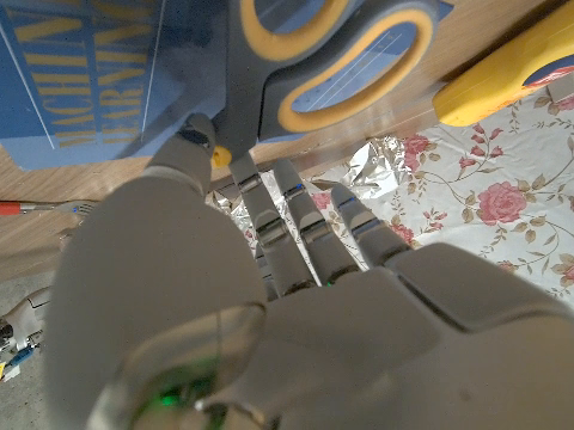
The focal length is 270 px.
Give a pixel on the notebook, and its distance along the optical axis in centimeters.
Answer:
[90,84], 11.5 centimeters

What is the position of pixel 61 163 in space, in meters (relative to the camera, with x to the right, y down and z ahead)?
(-0.154, -0.033, 0.167)

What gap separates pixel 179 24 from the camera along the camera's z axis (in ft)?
0.348

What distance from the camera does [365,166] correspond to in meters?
0.546

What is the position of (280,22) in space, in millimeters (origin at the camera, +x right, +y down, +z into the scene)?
(-4, -80, 122)

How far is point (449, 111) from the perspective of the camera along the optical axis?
35.2cm

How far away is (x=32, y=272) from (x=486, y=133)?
1.192 metres

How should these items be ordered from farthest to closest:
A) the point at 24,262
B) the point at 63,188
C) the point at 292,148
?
the point at 24,262 > the point at 292,148 > the point at 63,188

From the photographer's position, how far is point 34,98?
11.0 centimetres

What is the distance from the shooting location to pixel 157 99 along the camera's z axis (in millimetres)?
143

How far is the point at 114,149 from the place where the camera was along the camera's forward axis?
6.91 inches

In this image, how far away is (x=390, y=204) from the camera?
678 mm

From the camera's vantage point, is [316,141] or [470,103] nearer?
[470,103]

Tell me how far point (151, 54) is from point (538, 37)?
33.3 cm

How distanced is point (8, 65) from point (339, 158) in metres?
0.573

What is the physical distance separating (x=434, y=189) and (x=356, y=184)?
212 mm

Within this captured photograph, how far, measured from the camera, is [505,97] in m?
0.314

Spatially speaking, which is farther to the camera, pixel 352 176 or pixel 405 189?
pixel 405 189
